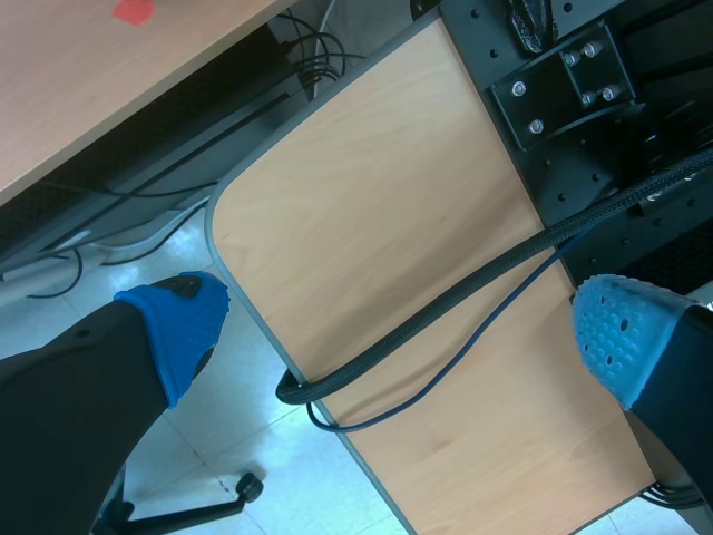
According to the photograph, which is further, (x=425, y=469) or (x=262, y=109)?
(x=262, y=109)

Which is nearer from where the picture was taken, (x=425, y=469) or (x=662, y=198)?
(x=662, y=198)

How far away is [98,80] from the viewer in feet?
1.06

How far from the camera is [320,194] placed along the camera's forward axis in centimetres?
33.8

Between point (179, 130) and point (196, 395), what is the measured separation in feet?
2.70

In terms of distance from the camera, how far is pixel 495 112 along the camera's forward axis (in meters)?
0.32

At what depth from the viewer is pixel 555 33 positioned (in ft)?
0.99

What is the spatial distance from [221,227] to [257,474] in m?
1.04

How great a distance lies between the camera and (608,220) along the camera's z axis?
34.8 centimetres

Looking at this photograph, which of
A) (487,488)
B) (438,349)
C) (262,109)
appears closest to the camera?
(438,349)

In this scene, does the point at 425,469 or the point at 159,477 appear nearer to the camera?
the point at 425,469

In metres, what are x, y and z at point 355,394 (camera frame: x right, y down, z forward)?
(-0.004, 0.103, 0.384)

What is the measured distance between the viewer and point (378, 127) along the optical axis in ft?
1.07

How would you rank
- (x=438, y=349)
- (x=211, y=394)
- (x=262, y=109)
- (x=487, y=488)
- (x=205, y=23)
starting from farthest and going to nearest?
(x=211, y=394)
(x=262, y=109)
(x=487, y=488)
(x=438, y=349)
(x=205, y=23)

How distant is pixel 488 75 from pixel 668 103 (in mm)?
116

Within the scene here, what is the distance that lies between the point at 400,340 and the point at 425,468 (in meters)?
0.14

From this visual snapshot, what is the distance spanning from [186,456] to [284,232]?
1.05m

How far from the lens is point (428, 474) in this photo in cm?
40.7

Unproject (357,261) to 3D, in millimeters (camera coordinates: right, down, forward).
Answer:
(-2, -12, 353)

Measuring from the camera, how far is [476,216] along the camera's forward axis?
1.146ft

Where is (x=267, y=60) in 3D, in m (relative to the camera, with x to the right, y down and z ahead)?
(-0.099, -0.231, 0.468)

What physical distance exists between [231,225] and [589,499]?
425 millimetres

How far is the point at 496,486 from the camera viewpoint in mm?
416
